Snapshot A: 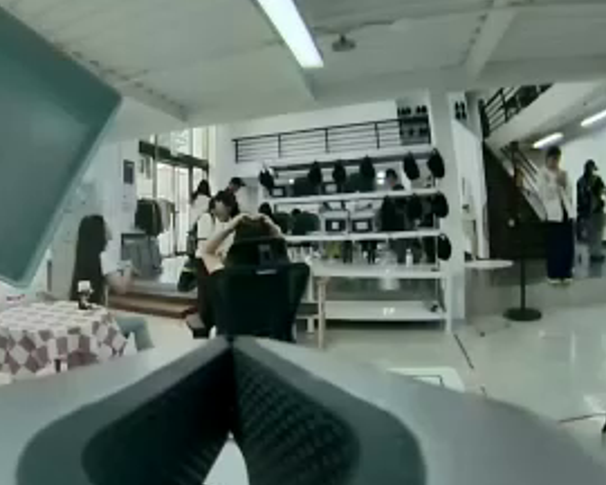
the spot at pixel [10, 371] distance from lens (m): 1.30
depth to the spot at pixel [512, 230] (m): 3.65
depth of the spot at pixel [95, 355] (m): 1.53
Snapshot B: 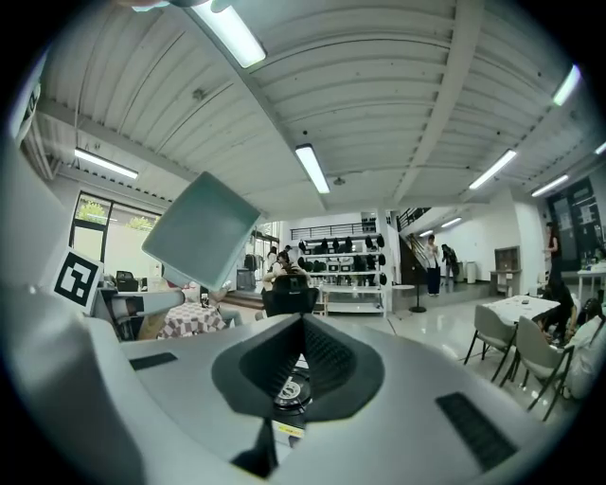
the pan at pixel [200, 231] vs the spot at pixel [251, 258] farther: spot at pixel [251, 258]
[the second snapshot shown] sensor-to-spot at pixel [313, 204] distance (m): 3.92
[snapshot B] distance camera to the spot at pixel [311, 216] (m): 4.21
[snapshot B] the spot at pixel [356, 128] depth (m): 1.55
